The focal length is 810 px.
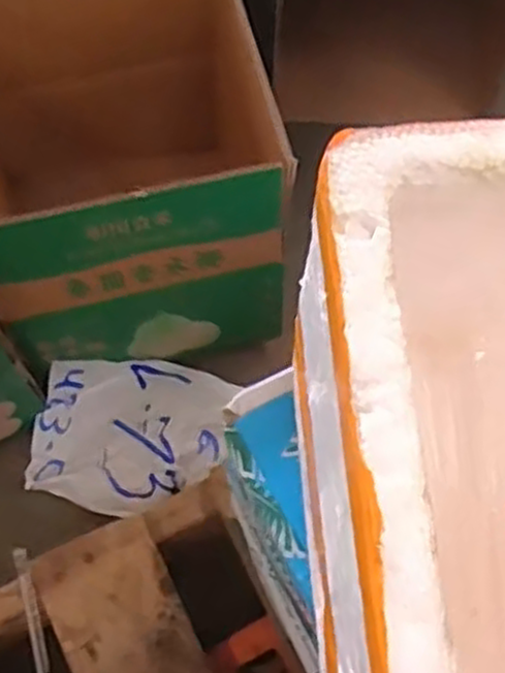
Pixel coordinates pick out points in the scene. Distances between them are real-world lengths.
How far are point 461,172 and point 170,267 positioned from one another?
19.39 inches

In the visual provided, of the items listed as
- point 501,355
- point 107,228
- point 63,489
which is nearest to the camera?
point 501,355

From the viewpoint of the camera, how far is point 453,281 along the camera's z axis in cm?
35.7

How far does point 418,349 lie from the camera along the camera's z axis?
383mm

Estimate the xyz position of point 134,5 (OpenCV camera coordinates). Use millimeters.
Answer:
(-119, -332, 842)

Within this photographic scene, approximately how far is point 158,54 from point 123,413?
1.279 feet

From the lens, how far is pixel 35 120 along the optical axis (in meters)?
0.918

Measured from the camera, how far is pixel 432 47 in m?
1.136

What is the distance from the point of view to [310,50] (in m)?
1.078

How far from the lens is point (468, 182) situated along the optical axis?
0.285 metres

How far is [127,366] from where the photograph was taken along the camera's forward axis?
867 millimetres

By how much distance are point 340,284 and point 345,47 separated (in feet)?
3.014

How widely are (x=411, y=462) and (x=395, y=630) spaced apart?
0.161 ft

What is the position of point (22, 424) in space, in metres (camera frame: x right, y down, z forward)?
(-0.242, 0.093, 0.846)

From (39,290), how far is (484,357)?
1.492ft

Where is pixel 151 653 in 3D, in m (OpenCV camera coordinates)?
(-0.088, 0.275, 0.680)

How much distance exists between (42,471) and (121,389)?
12.0cm

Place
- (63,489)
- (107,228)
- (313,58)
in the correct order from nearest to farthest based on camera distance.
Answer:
(107,228) < (63,489) < (313,58)

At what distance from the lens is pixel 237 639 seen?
28.54 inches

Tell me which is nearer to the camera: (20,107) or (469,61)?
(20,107)

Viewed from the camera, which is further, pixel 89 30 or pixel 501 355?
pixel 89 30

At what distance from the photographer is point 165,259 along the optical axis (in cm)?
73.6

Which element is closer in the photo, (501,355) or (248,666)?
(501,355)
